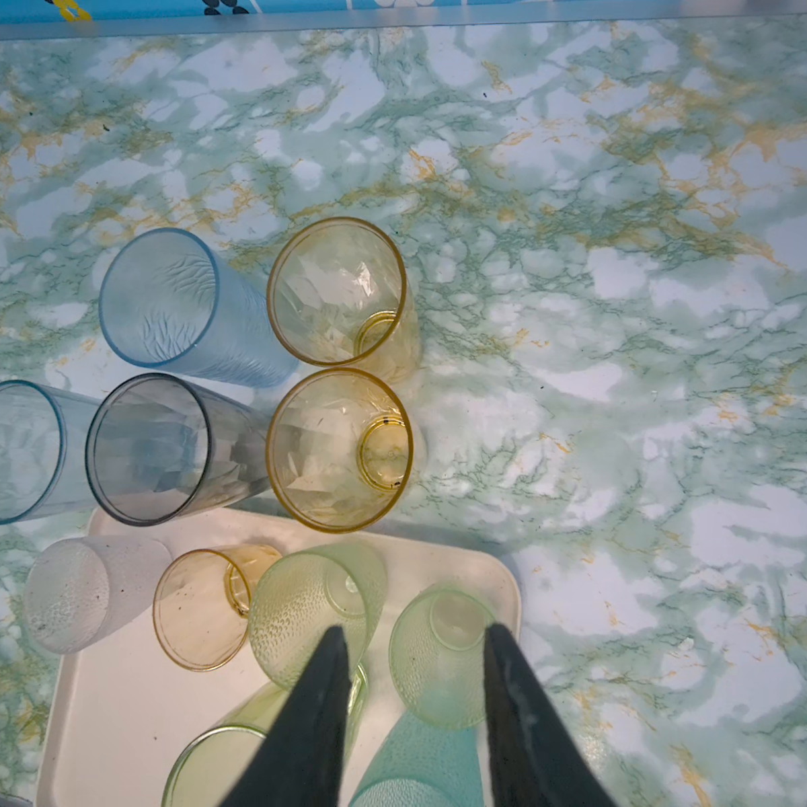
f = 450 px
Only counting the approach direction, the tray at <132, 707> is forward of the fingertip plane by 0.170 m.
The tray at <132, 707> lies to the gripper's left.
